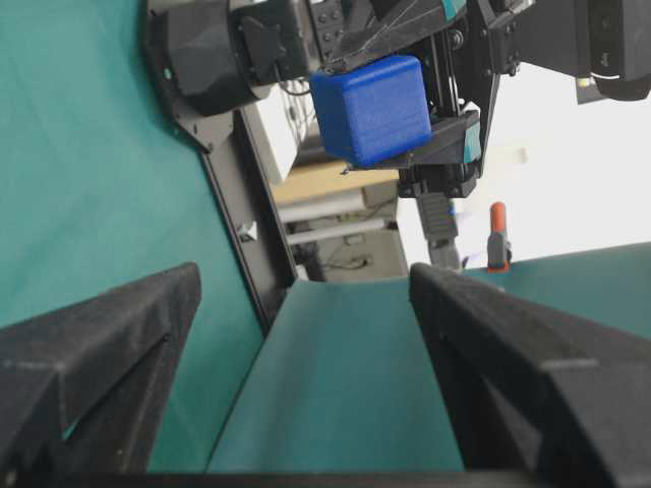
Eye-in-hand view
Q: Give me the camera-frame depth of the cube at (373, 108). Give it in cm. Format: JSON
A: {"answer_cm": 27.9}
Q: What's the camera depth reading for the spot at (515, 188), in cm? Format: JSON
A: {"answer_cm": 273.2}
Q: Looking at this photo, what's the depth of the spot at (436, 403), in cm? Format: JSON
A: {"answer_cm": 68.9}
